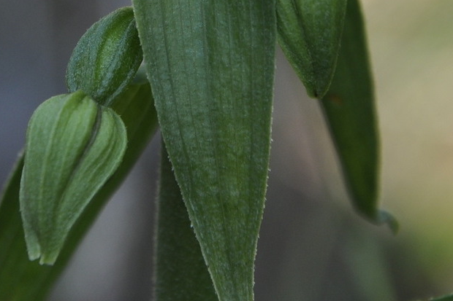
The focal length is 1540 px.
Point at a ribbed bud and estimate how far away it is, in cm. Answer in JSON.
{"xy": [66, 167], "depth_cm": 10.6}
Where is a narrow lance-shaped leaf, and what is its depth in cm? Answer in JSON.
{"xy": [207, 20], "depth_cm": 10.5}
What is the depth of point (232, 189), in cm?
10.6
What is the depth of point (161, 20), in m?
0.105
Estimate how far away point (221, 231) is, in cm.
10.6
